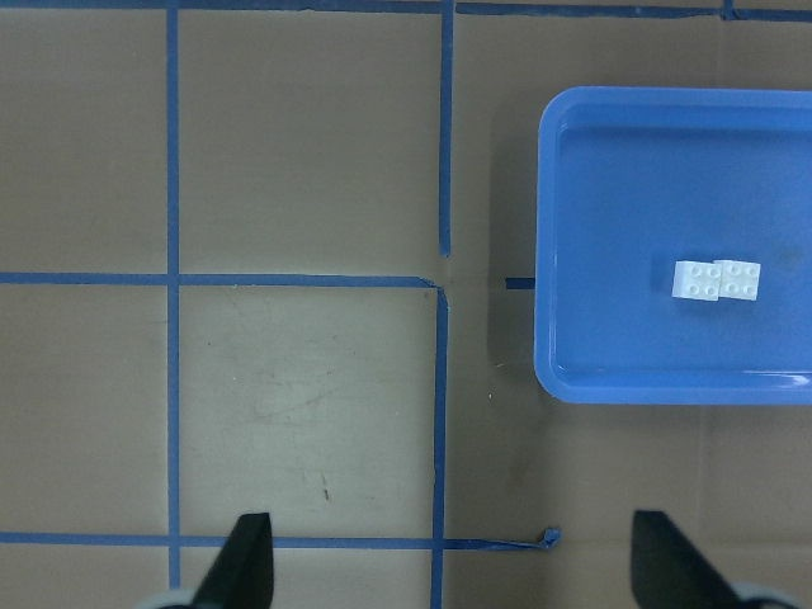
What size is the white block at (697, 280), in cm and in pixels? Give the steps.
Actual span ≈ 3.9 cm
Opposite edges: (673, 278), (720, 282)
Apparent span = √((720 - 673)² + (282 - 278)²) = 47 px
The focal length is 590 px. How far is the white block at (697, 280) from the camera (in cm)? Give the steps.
Distance = focal length · actual span / apparent span = 590 · 3.9 / 47 = 49.0 cm
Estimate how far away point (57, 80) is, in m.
0.510
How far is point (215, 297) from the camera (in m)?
0.522
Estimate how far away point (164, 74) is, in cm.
51.1
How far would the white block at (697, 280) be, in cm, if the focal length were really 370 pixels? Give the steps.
Distance = focal length · actual span / apparent span = 370 · 3.9 / 47 = 30.7 cm
